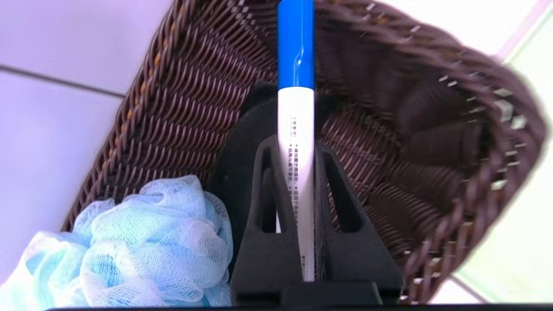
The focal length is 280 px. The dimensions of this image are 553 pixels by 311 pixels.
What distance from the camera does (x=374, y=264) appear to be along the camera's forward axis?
3.92 inches

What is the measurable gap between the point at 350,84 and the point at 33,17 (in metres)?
0.205

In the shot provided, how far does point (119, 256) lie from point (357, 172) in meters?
0.168

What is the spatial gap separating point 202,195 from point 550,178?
8.73 inches

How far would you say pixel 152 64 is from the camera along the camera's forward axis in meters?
0.169

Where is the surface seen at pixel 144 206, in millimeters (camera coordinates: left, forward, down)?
(73, 155, 27)

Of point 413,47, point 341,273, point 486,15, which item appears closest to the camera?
point 341,273

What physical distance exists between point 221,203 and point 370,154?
119mm

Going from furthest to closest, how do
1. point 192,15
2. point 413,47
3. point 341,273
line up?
1. point 192,15
2. point 413,47
3. point 341,273

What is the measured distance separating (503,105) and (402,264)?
0.078 meters

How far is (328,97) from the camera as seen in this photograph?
21.0cm

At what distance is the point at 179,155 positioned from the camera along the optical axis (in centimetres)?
21.1

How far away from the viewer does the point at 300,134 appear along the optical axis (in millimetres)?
160

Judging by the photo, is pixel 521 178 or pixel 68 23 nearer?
pixel 521 178

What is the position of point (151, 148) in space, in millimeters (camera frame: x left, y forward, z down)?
(86, 192, -6)

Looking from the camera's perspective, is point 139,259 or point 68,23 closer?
point 139,259

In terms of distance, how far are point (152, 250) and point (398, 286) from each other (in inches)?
4.55

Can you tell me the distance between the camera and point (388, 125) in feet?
0.679

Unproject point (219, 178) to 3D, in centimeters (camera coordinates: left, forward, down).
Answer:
(4.4, 21.6, 1.6)

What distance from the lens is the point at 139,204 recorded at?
0.155m

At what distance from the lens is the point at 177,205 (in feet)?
0.539

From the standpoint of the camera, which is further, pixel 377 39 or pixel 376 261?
pixel 377 39

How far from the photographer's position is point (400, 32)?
0.119m
